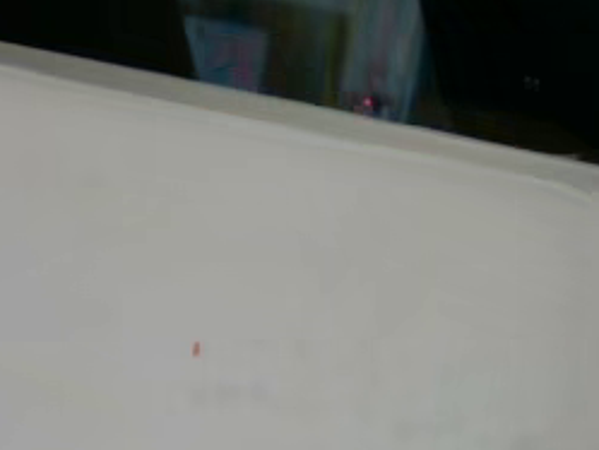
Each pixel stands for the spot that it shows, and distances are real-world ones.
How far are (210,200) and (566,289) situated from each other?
28.7 centimetres

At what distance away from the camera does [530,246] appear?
58.4cm

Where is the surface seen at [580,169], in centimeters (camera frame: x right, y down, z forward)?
(21.6, -4.4, 58.2)

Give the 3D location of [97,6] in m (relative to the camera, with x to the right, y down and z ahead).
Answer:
(-0.159, -0.175, 0.693)

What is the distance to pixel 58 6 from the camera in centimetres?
70.0

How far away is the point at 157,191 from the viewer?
65.1cm

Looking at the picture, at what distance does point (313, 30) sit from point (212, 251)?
0.642 ft

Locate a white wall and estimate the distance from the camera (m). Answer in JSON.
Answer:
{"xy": [455, 381], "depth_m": 0.606}

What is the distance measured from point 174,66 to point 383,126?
18.5 cm

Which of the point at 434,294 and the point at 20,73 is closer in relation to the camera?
the point at 434,294

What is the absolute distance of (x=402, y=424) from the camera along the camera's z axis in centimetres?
61.9

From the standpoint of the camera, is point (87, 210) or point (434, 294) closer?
point (434, 294)

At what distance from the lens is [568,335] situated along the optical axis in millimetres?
582

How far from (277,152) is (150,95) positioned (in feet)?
0.362

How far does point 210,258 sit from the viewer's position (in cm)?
64.5

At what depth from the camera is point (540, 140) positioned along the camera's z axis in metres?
0.624

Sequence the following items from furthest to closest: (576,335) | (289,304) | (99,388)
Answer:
(99,388) → (289,304) → (576,335)

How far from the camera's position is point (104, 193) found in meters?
0.661
